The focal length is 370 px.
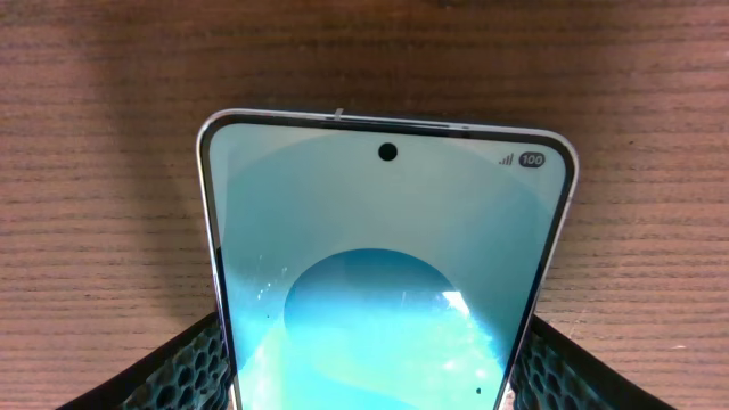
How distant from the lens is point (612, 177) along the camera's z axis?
74 mm

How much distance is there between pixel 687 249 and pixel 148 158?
117 mm

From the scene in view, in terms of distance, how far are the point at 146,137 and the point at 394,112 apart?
0.159 feet

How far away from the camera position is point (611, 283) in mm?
85

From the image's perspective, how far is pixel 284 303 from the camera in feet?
0.26

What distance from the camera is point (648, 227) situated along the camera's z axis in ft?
0.26

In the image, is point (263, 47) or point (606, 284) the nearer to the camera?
point (263, 47)

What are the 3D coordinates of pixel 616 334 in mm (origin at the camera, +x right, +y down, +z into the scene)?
(63, 32, 92)

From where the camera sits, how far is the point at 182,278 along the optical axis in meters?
0.09

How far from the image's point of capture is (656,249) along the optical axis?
3.21 inches

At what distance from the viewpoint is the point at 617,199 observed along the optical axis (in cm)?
7.6

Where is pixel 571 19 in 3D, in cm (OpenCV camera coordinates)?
(3.5, -3.1, 6.2)

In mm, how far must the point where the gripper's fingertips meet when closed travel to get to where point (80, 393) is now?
83

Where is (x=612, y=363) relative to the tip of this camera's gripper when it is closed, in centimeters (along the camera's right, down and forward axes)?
(6.6, 0.8, 0.2)

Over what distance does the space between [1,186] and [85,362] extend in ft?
0.17

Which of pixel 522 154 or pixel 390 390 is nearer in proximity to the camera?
pixel 522 154

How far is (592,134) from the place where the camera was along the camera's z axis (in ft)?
0.23

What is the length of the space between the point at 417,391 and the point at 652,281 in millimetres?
61

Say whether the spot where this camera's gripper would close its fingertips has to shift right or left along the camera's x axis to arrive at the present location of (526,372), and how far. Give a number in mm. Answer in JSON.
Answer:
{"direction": "right", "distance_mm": 37}

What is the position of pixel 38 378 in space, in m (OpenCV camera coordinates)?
(-0.091, 0.048, 0.101)

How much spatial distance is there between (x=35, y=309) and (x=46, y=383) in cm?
2.7

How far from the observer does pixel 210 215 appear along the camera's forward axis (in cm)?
7.2

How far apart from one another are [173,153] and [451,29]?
0.06 metres

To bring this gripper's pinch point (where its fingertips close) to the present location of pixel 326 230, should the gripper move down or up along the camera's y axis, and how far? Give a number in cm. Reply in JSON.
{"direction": "up", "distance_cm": 2.9}
